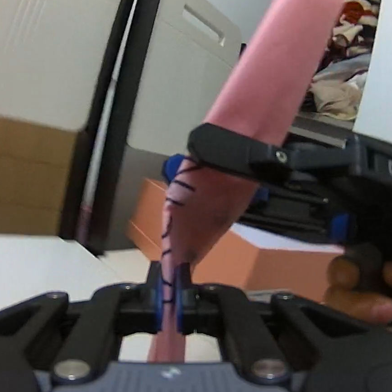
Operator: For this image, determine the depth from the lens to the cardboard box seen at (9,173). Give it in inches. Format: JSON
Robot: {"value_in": 33.6}
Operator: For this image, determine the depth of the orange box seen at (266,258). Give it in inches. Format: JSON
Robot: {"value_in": 15.2}
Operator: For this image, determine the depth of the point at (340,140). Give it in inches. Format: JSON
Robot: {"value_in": 28.6}
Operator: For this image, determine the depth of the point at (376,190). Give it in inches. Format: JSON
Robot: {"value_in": 5.0}
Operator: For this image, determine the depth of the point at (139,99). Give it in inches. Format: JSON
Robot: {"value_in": 20.6}
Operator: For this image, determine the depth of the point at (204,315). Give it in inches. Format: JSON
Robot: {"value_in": 4.1}
